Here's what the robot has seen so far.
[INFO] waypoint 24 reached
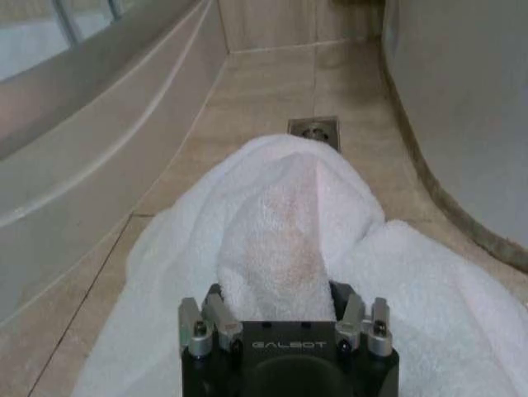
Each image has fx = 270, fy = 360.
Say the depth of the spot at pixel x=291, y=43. 0.76 metres
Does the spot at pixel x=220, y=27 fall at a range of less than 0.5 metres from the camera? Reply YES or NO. NO
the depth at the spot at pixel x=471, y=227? 0.32 metres
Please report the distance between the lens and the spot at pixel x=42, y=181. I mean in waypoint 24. 0.36 metres
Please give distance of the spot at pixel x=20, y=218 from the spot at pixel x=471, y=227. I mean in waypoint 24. 0.57 metres
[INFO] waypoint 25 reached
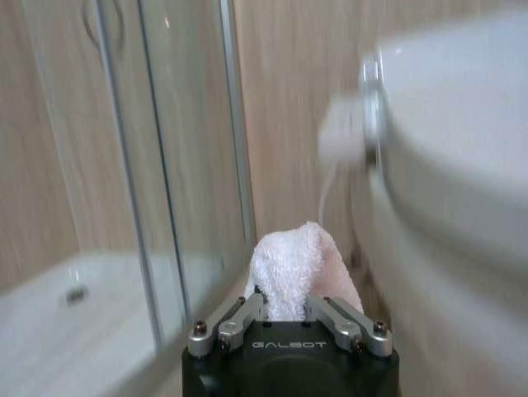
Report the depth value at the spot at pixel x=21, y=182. 0.97 metres
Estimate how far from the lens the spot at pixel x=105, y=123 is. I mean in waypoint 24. 0.42 metres
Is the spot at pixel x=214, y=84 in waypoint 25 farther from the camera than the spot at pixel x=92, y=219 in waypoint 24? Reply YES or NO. YES
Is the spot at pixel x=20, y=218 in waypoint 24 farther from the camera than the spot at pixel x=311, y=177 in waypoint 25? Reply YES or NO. NO
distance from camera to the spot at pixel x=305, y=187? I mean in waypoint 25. 0.85 metres
